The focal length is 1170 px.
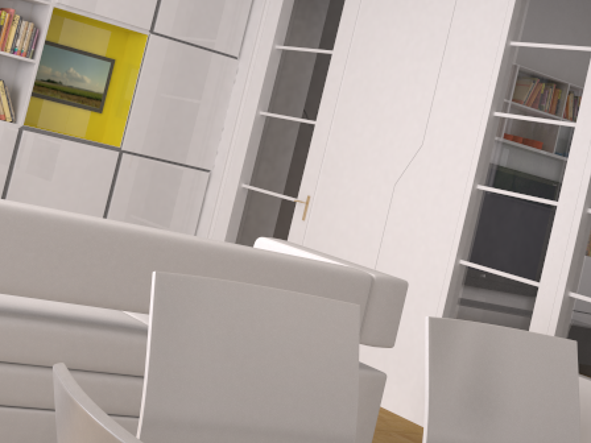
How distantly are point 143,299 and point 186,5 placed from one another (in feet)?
15.0

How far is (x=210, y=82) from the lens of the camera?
26.9ft

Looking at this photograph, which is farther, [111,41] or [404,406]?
[111,41]

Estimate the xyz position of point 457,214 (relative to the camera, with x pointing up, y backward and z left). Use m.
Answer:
(0.04, -6.36, -0.87)

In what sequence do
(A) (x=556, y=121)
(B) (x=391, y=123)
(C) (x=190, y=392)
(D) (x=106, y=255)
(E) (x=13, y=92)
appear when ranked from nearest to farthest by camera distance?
1. (C) (x=190, y=392)
2. (D) (x=106, y=255)
3. (A) (x=556, y=121)
4. (B) (x=391, y=123)
5. (E) (x=13, y=92)

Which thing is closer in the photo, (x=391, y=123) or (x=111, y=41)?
(x=391, y=123)

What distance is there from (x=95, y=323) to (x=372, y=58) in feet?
12.3

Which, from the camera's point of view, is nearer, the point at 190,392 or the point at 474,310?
the point at 190,392

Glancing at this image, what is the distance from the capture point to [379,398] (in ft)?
14.6

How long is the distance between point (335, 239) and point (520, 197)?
1423 mm

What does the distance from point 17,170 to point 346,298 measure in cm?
383

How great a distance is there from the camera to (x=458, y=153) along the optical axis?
6.42 metres

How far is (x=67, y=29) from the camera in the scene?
7.83 metres

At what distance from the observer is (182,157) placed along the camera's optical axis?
818 cm

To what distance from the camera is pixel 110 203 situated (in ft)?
26.1

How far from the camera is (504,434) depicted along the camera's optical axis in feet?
8.45

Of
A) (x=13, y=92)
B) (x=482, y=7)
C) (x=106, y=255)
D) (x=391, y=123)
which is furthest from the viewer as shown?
(x=13, y=92)

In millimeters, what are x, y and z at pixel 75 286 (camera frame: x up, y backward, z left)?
(-199, -3631, 676)

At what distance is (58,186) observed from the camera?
768cm

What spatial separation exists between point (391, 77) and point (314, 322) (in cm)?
483

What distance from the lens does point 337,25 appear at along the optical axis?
356 inches

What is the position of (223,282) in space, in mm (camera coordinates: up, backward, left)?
(-111, -2179, 133)

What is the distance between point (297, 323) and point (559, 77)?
4.07 m
